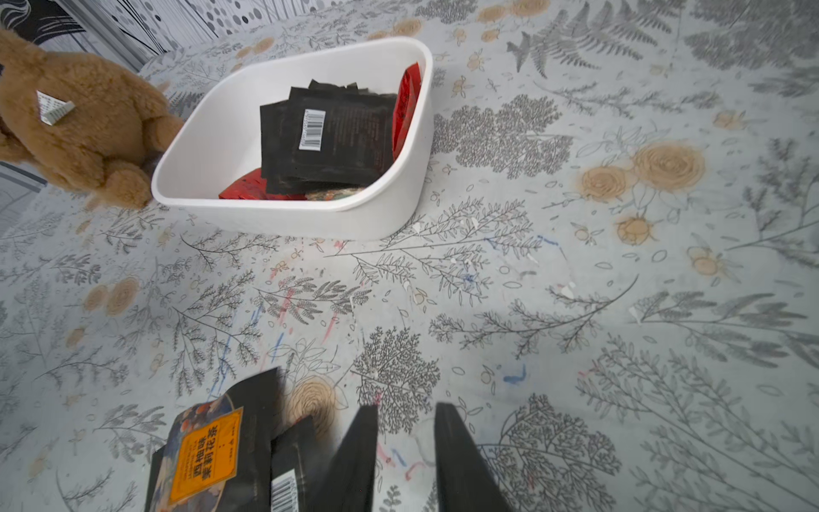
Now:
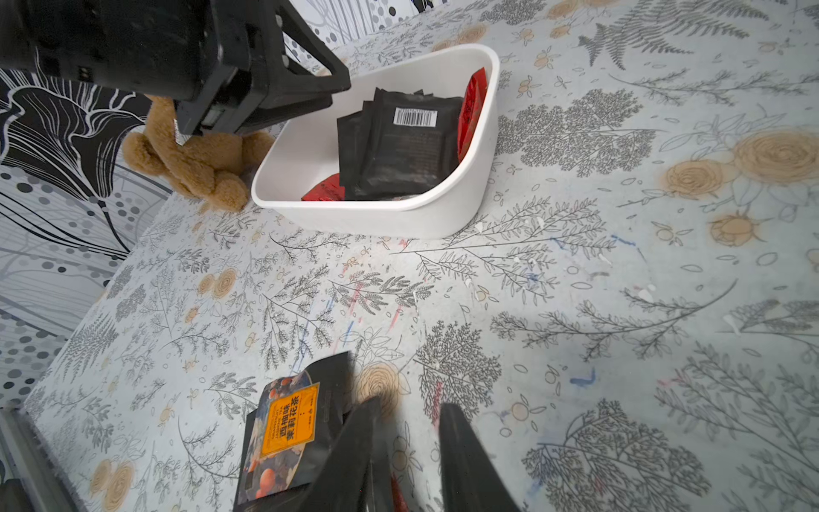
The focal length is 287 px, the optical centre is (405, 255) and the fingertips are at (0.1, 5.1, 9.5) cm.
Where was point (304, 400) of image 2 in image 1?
[224, 430]
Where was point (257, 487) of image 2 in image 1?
out of view
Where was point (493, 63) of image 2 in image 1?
[427, 59]
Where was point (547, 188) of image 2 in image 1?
[480, 189]
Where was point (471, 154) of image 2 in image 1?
[406, 152]
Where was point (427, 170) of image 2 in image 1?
[361, 167]
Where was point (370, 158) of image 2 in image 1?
[298, 153]
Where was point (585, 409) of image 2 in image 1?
[517, 405]
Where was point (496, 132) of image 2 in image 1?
[432, 131]
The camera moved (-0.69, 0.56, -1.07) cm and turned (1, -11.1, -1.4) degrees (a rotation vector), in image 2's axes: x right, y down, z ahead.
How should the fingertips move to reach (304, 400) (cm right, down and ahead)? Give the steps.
In image 1: (224, 430)
Lens distortion: small
With the camera's turn undone = (224, 430) rotated by (-1, 11.1, 1.4) degrees = (289, 416)
Parallax in y = 416 - 400 = 16 px
Pixels from centre = 416 - 255 = 161 px
Depth = (focal length * move down - pixels from centre * move ahead) / parallax = (287 * 0.56 - 161 * (-1.07)) / 16 = (160.72 - (-172.27)) / 16 = 332.99 / 16 = 20.8 cm
Right of the camera ~ -7.3 cm
Down from the camera ~ 9.8 cm
Offset = (right, down, depth) - fingertips = (-7.3, 9.8, 20.8) - (0.1, 5.1, 9.5) = (-7.4, 4.7, 11.3) cm
Between the fingers? no
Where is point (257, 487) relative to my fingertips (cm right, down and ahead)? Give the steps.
In image 1: out of view, so can't triangulate
Depth by eye ~ 19.8 cm
Right of the camera ~ -10.3 cm
Down from the camera ~ 15.0 cm
Offset = (right, down, depth) - fingertips = (-10.3, 15.0, 19.8) - (0.1, 5.1, 9.5) = (-10.4, 9.9, 10.3) cm
Between the fingers? no
